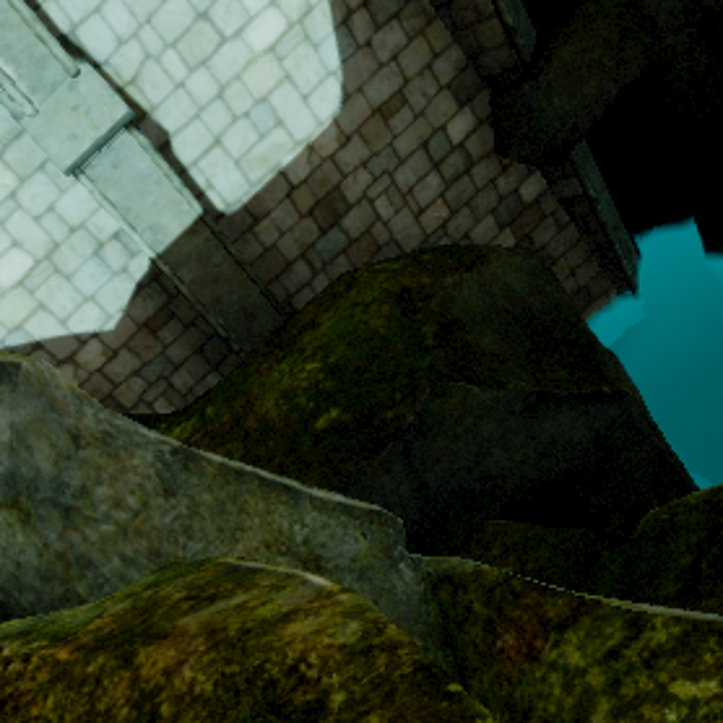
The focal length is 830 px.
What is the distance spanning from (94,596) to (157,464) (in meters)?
0.67

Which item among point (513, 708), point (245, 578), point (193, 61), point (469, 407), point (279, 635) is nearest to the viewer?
point (279, 635)

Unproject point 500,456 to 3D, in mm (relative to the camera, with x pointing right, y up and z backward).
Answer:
(1300, -960, -7866)

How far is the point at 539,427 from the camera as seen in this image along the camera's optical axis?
8086 millimetres

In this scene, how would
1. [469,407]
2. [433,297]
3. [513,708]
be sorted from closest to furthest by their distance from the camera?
[513,708], [469,407], [433,297]

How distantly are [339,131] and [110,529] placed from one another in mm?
8200

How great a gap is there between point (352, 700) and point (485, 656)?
1.97 metres

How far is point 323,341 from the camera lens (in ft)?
27.9

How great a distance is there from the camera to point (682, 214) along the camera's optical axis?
518 inches

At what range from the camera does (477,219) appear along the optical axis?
450 inches

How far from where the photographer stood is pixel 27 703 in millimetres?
1557

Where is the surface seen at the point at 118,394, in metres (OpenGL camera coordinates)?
(-2.98, -0.48, -10.15)

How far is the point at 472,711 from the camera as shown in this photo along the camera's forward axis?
124 centimetres

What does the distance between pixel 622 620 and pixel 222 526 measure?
1472 millimetres

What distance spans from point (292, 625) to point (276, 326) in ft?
28.3

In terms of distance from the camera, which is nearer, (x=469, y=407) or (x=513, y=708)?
(x=513, y=708)

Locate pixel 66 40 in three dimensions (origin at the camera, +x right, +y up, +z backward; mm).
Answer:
(-2820, 2921, -8494)

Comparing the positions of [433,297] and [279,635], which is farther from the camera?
[433,297]

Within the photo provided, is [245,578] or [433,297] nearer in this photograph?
[245,578]

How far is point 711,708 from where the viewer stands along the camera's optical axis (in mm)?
2494

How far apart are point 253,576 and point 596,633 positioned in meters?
1.60

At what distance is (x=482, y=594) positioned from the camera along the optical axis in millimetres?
3291

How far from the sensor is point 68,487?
2694 millimetres
